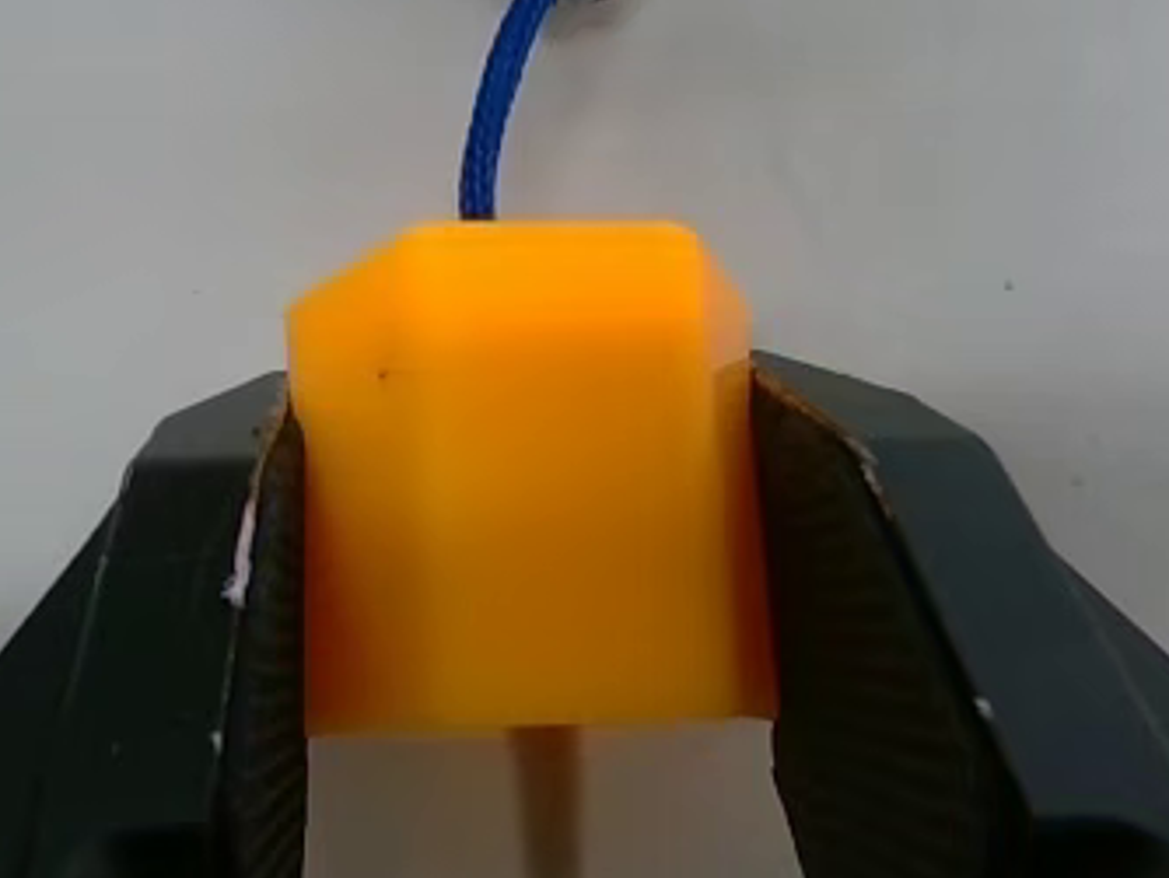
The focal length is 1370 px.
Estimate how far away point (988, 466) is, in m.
0.075
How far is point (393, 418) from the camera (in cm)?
8.3
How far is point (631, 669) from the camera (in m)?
0.077
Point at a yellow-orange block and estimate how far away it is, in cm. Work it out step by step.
Pixel: (533, 526)
Opposite edges: (513, 224), (540, 720)
Size in the image = √((540 - 513)² + (720 - 224)²) = 497 px
True size ≈ 2.9 cm
Distance from the camera = focal length × true size / size in the image = 1370 × 2.9 / 497 = 8.0 cm
